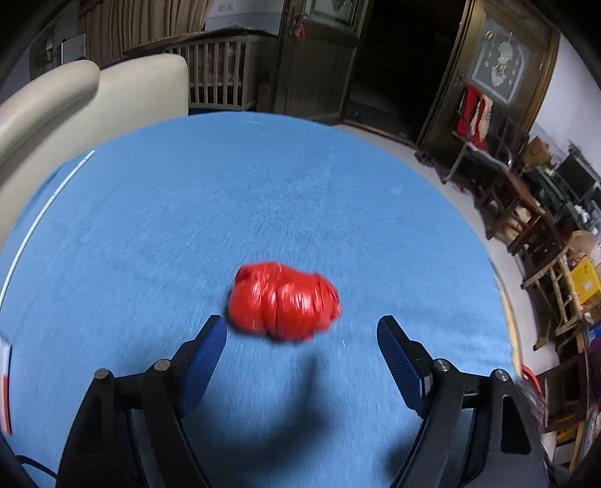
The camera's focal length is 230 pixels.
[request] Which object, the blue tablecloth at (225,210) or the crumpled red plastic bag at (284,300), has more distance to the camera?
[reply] Out of the blue tablecloth at (225,210) and the crumpled red plastic bag at (284,300), the one further from the camera is the blue tablecloth.
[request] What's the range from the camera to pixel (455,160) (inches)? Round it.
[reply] The distance from the camera to pixel (455,160) is 71 inches.
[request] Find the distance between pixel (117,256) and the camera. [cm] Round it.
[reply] Pixel (117,256) lies at roughly 18 centimetres from the camera.
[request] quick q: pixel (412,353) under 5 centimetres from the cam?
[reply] no
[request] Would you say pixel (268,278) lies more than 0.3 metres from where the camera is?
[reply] no
